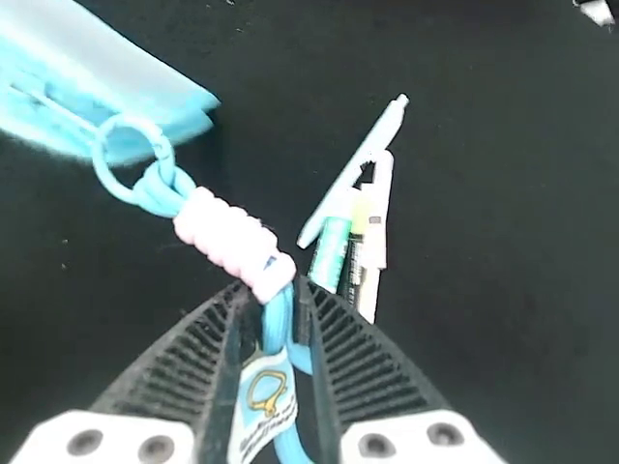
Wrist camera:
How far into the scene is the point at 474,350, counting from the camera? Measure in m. Around 0.327 m
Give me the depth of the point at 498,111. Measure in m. Around 0.359 m
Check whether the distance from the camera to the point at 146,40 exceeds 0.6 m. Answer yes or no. No
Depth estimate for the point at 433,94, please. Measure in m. Around 0.350 m
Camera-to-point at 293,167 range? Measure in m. Around 0.321 m
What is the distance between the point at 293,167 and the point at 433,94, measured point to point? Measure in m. Around 0.131 m
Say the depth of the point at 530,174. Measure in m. Around 0.355 m
